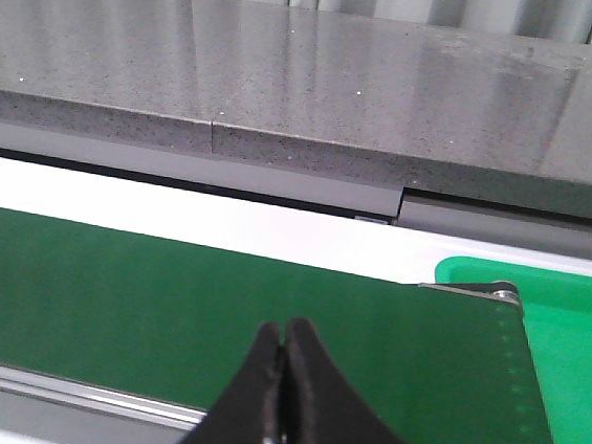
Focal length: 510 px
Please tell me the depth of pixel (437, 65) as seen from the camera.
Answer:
From the viewpoint of this photo, pixel (437, 65) is 82.2 cm away.
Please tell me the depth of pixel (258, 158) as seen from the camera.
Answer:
From the viewpoint of this photo, pixel (258, 158) is 57.7 cm away.
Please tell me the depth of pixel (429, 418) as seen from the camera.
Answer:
From the viewpoint of this photo, pixel (429, 418) is 31.0 cm away.
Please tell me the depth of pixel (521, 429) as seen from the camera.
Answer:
From the viewpoint of this photo, pixel (521, 429) is 31.0 cm away.
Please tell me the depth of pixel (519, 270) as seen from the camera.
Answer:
From the viewpoint of this photo, pixel (519, 270) is 50.5 cm away.
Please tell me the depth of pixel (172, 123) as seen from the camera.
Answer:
From the viewpoint of this photo, pixel (172, 123) is 56.9 cm away.
